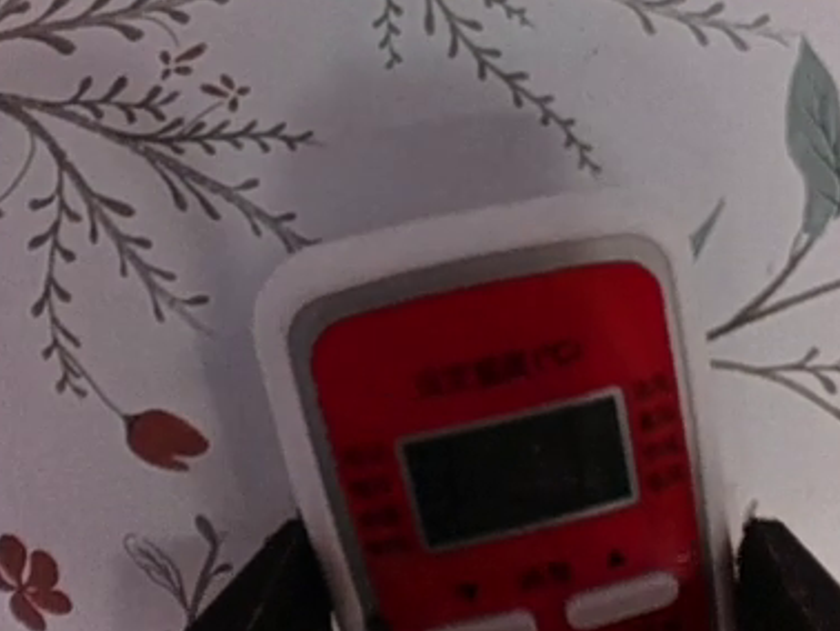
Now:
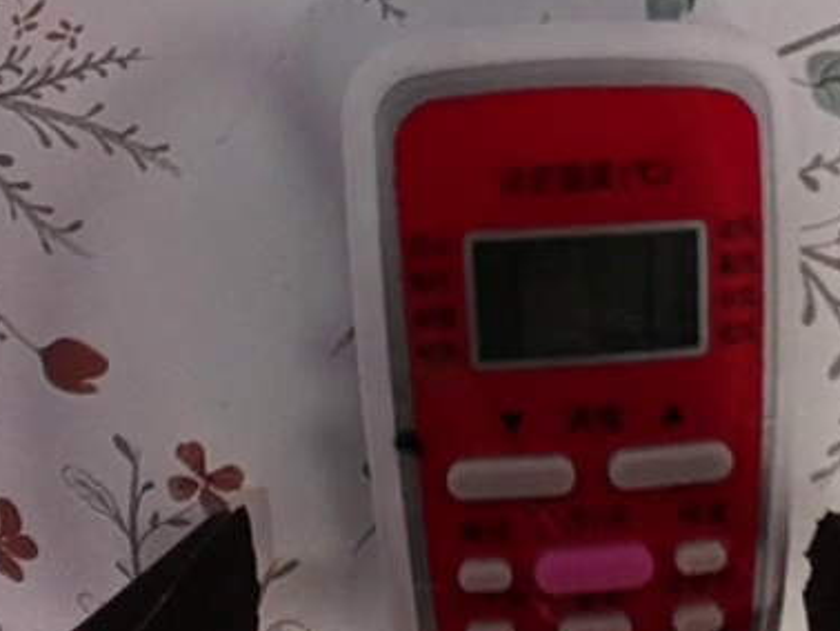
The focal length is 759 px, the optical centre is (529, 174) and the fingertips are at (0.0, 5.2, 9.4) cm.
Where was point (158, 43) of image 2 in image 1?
[338, 133]
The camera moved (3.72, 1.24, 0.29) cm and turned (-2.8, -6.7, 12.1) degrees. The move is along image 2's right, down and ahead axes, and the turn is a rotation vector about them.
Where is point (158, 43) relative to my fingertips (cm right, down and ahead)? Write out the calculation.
Match in image 1: (338, 133)
Lens distortion: too large to triangulate
Depth ≈ 9.7 cm
Right of the camera ≈ -5.2 cm
Down from the camera ≈ -1.8 cm
From the fingertips = (right, down, depth) - fingertips = (-5.2, -1.8, 9.7) - (0.0, 5.2, 9.4) = (-5.2, -7.0, 0.3) cm
Between the fingers? no
